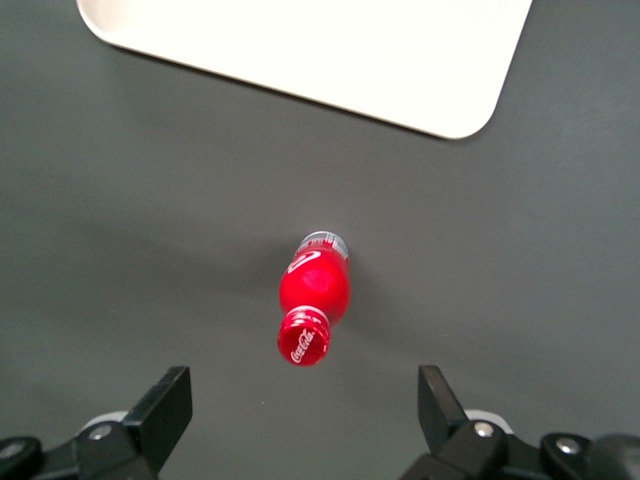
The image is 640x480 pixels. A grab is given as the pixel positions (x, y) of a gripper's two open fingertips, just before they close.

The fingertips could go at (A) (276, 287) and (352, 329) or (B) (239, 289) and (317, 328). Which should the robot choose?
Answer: A

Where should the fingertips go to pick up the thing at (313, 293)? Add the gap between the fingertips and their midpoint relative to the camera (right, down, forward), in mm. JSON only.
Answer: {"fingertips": [[269, 301], [347, 312]], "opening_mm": 53, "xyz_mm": [-10, 44, 257]}

